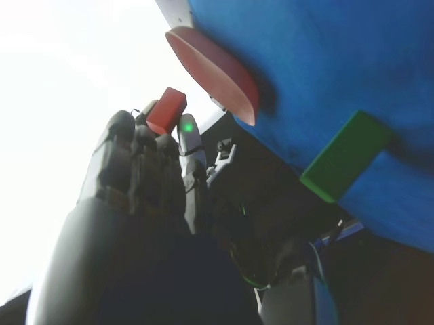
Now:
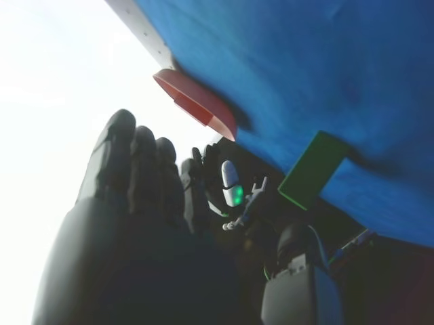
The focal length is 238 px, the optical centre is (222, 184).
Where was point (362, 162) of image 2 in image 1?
[402, 153]
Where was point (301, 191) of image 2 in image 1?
[331, 179]
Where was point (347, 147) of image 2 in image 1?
[391, 133]
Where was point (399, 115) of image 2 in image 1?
out of view
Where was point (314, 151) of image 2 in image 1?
[351, 133]
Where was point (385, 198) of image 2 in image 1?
[409, 197]
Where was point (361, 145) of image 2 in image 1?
[412, 131]
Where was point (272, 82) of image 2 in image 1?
[319, 41]
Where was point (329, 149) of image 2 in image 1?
[370, 133]
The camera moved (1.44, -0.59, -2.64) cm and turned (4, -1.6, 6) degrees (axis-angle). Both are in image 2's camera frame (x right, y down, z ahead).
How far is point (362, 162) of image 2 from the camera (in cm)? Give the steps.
Match in image 1: (402, 153)
Lens distortion: too large to triangulate
Depth ≈ 17.3 cm
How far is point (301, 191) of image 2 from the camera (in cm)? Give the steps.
Match in image 1: (331, 179)
Lens distortion: small
Corrected for the turn = (331, 179) rotated by (-4, 1.6, -6) degrees = (339, 184)
Shift in x = 339 − 301 = 38 px
Pixels from centre = 339 − 222 = 117 px
Depth = (focal length × move right − pixels from centre × move ahead) / shift = (238 × 1.44 − 117 × (-2.64)) / 38 = (342.72 − (-308.88)) / 38 = 651.6 / 38 = 17.1 cm
